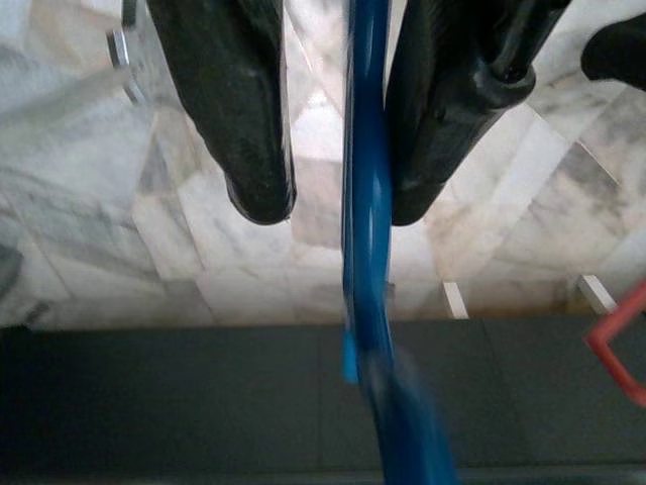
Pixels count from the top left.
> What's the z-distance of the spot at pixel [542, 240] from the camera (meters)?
Roughly 1.029 meters.
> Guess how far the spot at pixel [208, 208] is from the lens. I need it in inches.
38.1 inches or so.
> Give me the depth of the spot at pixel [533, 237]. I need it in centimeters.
102.2 centimeters.
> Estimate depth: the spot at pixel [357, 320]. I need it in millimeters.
That's 81 millimeters.
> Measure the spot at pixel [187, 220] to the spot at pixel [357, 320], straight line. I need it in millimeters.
Approximately 974 millimeters.
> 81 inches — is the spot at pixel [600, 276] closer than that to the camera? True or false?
True
